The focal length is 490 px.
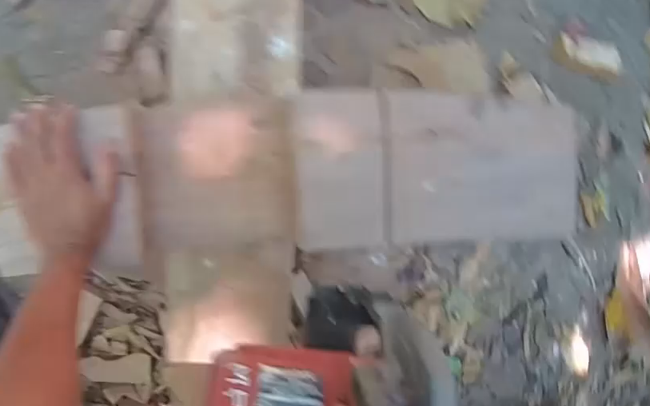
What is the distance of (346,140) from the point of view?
0.528 metres

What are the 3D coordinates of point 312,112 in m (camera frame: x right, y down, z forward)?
(-0.011, -0.098, 0.526)

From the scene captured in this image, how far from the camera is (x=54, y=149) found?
43.9 centimetres

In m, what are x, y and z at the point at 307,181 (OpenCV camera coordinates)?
(-0.018, -0.022, 0.528)

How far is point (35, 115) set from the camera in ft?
1.446

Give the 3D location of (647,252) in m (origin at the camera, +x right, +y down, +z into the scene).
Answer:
(0.861, 0.078, 1.085)

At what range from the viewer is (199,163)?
1.877 ft

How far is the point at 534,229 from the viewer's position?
1.908ft

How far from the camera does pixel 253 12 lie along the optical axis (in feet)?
2.053

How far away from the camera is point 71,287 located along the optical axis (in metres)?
0.384

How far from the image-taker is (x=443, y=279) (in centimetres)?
98.3

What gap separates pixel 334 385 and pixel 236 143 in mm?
296

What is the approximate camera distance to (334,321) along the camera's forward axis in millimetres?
543
